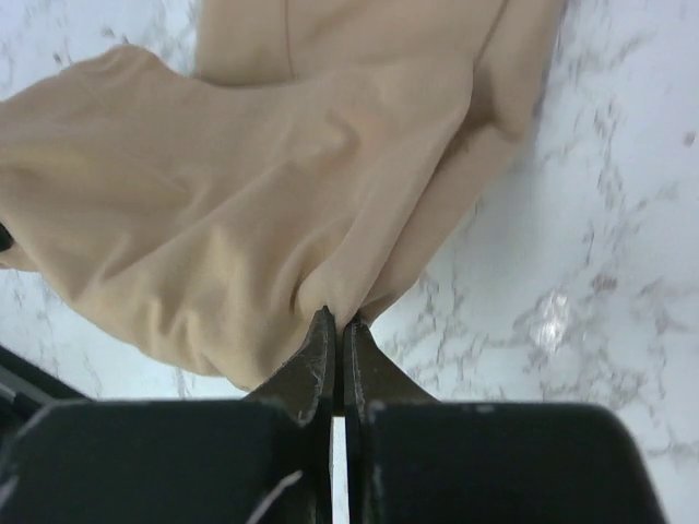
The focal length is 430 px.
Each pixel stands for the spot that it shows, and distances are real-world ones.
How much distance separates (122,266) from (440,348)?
18.3 cm

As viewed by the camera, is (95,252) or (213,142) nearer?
(95,252)

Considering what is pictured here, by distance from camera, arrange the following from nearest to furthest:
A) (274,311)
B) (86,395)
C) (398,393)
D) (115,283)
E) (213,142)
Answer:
(398,393) < (274,311) < (115,283) < (213,142) < (86,395)

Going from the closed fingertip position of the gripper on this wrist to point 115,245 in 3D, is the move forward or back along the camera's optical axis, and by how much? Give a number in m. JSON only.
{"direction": "forward", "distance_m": 0.054}

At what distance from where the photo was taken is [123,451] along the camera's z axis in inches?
1.25

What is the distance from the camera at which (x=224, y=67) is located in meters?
0.29

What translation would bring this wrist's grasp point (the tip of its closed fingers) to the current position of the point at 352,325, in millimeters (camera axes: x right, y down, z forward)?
(3, -2, -22)

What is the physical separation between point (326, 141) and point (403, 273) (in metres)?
0.12

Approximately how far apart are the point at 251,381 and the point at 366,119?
0.17 meters

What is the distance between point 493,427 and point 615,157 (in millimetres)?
243

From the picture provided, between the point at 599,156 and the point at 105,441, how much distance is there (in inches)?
10.18

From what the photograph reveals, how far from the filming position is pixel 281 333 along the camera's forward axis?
164mm

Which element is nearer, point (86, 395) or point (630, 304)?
point (630, 304)

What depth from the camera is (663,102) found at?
21.6 cm

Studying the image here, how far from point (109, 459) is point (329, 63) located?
0.28m

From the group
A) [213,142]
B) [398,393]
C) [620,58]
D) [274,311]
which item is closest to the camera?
[398,393]

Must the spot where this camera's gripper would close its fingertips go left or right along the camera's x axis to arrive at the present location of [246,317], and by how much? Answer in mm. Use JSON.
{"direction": "left", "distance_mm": 37}

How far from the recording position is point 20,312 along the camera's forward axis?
407 millimetres

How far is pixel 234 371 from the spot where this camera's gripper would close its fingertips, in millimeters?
53

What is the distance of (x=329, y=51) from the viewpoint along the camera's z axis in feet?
0.88

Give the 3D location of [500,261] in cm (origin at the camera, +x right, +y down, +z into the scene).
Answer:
(8.9, -0.1, 24.9)

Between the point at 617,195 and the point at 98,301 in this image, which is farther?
the point at 617,195

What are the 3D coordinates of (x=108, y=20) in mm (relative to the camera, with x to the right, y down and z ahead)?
(-196, -199, 346)

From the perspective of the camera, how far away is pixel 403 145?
24.3 cm

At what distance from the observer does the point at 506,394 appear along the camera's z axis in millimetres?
252

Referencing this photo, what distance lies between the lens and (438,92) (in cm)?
23.4

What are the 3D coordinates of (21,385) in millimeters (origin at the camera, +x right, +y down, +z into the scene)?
(-319, 120, 413)
